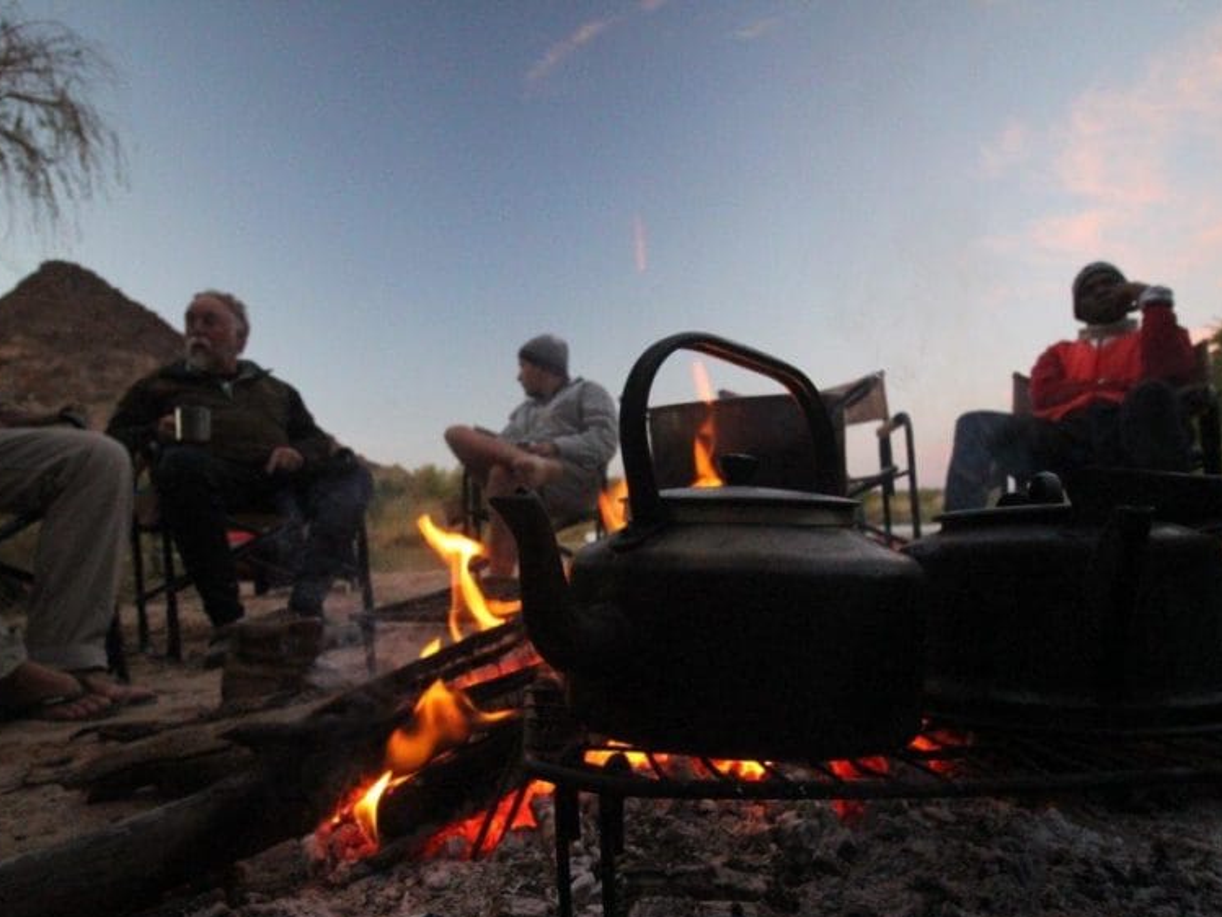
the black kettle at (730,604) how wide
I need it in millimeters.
295

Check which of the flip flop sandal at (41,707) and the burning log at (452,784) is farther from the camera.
flip flop sandal

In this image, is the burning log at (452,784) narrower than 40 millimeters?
nope

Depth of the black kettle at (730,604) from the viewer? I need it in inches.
28.9

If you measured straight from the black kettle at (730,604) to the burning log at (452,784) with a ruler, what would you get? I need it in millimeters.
555

